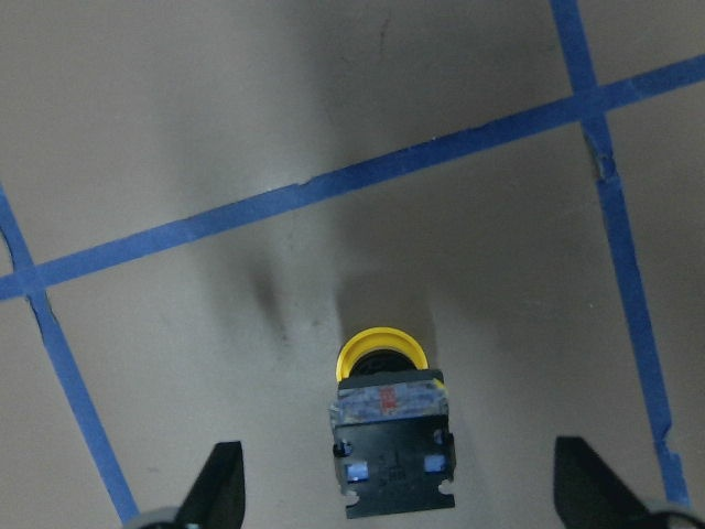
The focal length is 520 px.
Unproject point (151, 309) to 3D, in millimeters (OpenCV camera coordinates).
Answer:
(-90, 19, 221)

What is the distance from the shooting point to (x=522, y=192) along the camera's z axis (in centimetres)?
21.0

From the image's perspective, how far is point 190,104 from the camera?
0.205m

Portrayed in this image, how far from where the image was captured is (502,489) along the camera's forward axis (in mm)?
238

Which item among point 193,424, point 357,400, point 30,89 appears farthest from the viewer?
point 193,424

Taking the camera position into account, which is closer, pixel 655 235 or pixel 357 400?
pixel 357 400

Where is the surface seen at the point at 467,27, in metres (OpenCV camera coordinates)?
(0.041, -0.091, 0.199)

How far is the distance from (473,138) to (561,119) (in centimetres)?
3.5

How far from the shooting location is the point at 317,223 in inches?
8.42

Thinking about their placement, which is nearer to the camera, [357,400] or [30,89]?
[357,400]

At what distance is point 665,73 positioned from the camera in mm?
201

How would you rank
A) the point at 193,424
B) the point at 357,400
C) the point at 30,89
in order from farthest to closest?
the point at 193,424
the point at 30,89
the point at 357,400

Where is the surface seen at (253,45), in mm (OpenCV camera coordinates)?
(-42, -85, 200)

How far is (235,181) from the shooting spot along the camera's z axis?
21.1 cm

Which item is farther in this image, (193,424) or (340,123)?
(193,424)

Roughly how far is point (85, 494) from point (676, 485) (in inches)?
10.79

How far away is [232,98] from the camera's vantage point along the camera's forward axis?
204 mm

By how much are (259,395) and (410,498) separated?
0.090 metres

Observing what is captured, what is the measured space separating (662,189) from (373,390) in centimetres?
14.5

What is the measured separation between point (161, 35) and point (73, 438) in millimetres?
179

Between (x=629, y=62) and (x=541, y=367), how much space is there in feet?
0.424

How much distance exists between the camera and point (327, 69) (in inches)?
7.96

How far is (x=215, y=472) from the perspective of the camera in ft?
0.388
